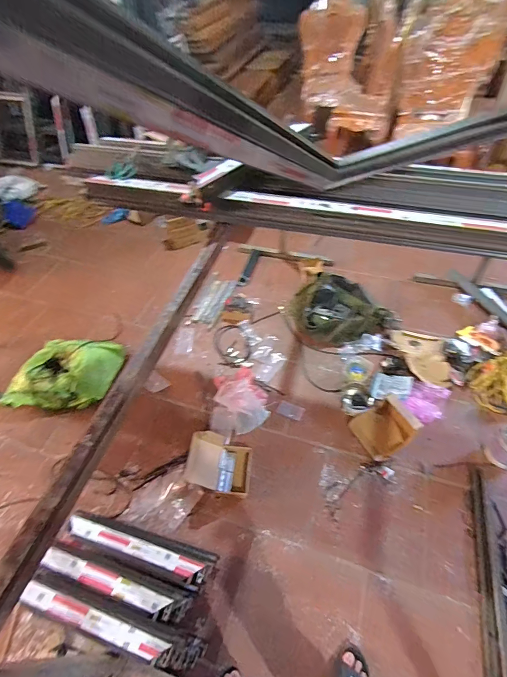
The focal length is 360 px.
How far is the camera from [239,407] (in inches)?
60.08

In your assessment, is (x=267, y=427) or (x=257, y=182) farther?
(x=267, y=427)

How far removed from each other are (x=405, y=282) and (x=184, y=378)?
60.20 inches

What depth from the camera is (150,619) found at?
105.4 centimetres

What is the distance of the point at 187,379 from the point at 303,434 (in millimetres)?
631

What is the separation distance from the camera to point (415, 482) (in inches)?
56.80

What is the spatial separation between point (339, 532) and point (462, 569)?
0.414 m

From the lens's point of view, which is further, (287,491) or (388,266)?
(388,266)

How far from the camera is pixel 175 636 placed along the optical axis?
1.026 meters

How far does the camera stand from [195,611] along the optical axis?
45.51 inches

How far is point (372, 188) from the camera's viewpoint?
1072 millimetres

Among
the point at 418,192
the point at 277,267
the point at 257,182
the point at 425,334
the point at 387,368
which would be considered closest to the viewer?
the point at 418,192

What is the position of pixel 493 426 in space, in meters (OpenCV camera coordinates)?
(1.051, 0.384, 1.565)

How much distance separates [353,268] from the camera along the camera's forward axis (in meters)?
2.408

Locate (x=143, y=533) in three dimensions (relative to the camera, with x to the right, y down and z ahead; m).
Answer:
(-0.418, 0.742, 1.359)

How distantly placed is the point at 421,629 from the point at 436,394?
891 millimetres

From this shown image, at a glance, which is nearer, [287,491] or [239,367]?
[287,491]

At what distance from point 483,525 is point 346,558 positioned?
522 mm

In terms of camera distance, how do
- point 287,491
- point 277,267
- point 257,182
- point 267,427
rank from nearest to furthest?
point 257,182
point 287,491
point 267,427
point 277,267

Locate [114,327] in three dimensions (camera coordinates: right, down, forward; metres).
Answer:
(-0.762, -0.061, 1.961)

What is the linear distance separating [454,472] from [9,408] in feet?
6.396

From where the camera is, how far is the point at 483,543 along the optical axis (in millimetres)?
1276

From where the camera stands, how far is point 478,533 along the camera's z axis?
1.297 m
